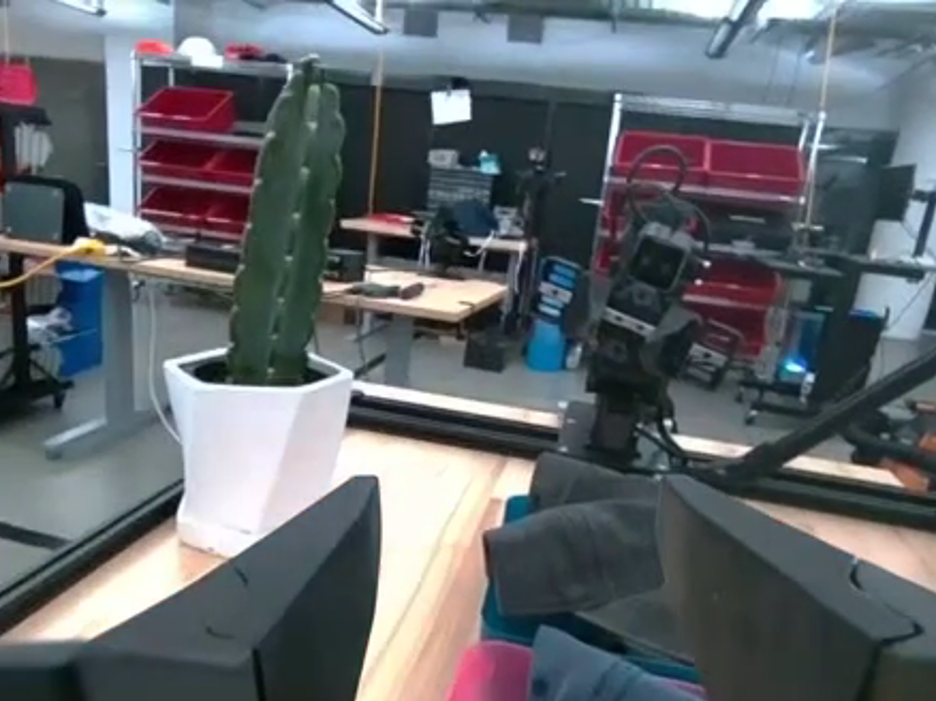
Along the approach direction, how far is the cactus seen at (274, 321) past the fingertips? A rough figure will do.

41cm

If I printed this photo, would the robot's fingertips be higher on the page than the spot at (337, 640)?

yes

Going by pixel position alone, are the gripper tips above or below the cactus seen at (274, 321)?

below

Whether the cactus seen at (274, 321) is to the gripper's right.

no

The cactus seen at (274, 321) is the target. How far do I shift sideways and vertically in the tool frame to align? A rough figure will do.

left 15cm, down 7cm

